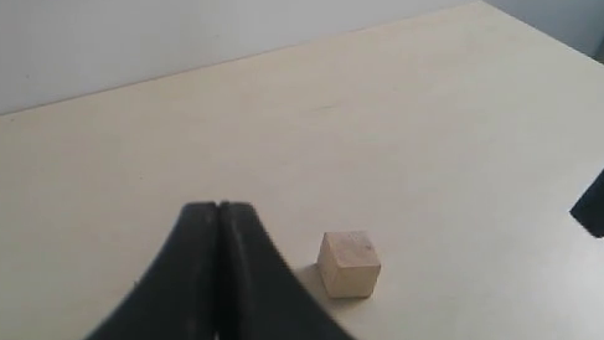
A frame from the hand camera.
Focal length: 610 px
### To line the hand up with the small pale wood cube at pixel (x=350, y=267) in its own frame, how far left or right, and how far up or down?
Right by 10.7 centimetres, then down by 24.2 centimetres

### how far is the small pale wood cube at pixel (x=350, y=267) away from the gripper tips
About 41.2 centimetres

